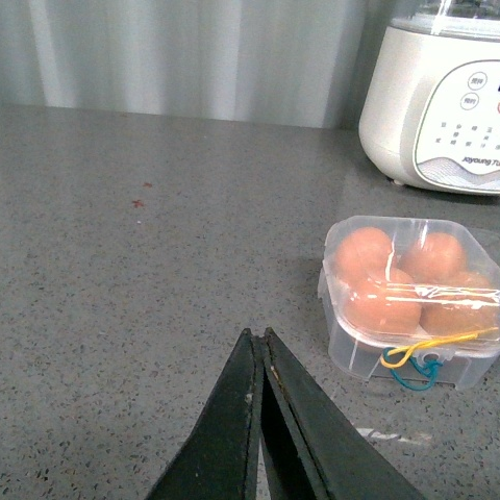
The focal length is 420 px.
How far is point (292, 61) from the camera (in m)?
0.658
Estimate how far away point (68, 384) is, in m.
0.232
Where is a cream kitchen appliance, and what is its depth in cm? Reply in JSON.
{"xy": [454, 120], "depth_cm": 41.8}
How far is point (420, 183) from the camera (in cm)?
47.7
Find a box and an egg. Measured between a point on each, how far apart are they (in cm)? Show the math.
Box: at (405, 281), depth: about 23.2 cm
Egg: at (364, 252), depth: about 26.1 cm
Gap in the image plane: about 2.1 cm
Depth gap = 26.1 - 23.2 = 2.9 cm
Total distance = sqrt(gap in the image plane^2 + depth gap^2) = sqrt(2.1^2 + 2.9^2) = 3.6 cm
